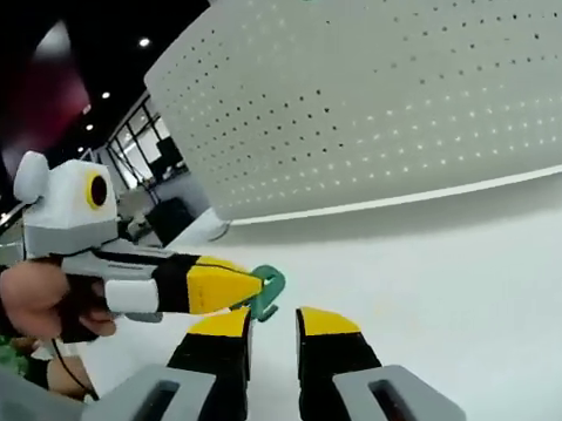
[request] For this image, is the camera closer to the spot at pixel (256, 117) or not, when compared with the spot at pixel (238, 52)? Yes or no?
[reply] No.
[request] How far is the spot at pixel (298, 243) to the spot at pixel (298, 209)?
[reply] 7.7 centimeters.
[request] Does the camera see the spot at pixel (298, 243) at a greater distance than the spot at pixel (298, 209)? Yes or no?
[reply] No.
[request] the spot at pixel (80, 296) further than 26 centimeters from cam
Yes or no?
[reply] No.
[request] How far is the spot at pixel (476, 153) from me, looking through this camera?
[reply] 22.9 centimeters.
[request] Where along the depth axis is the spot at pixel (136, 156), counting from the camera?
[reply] 515.6 centimeters.
